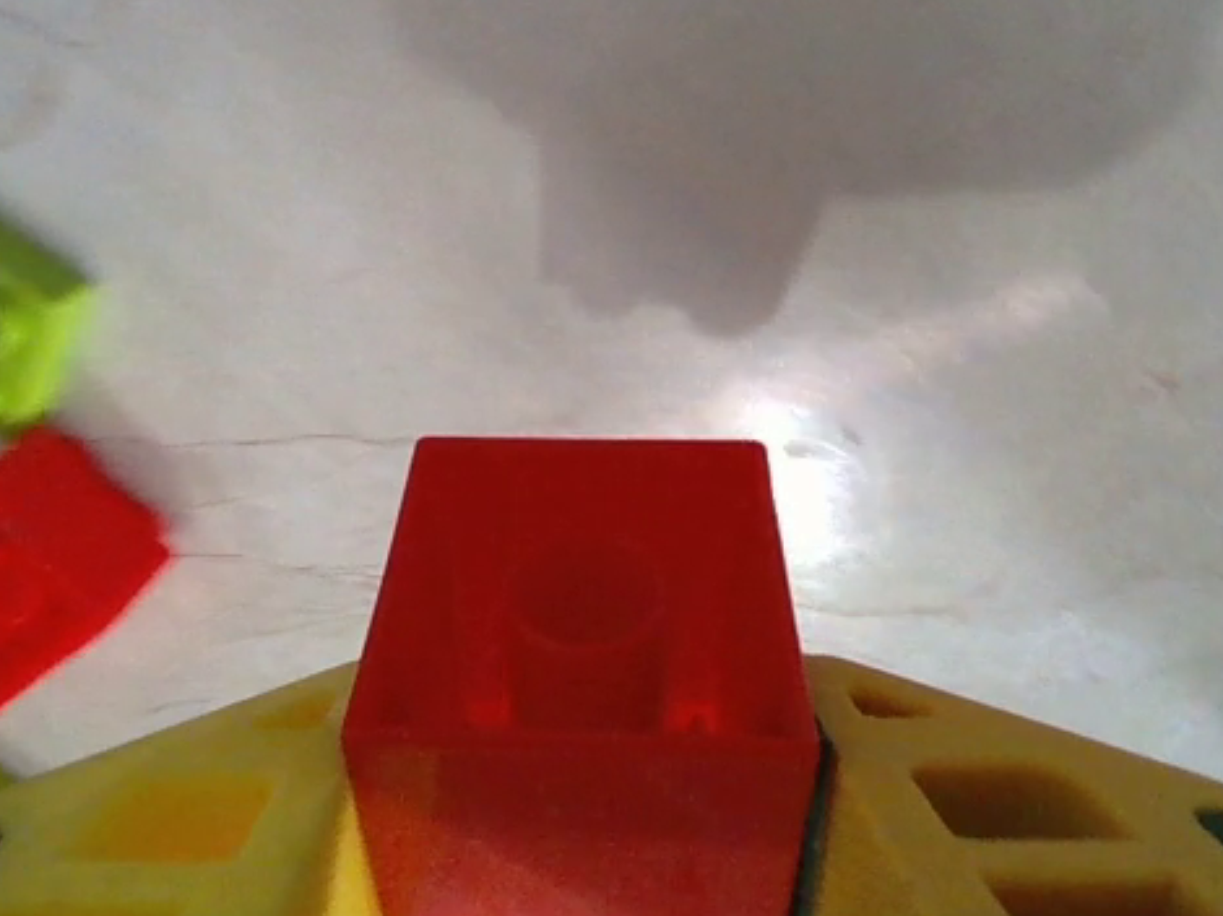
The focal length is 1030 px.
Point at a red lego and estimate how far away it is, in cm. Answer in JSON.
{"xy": [581, 722], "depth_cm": 7.5}
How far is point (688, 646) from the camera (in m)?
0.079
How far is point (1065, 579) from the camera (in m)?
0.142
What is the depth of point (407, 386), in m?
0.153
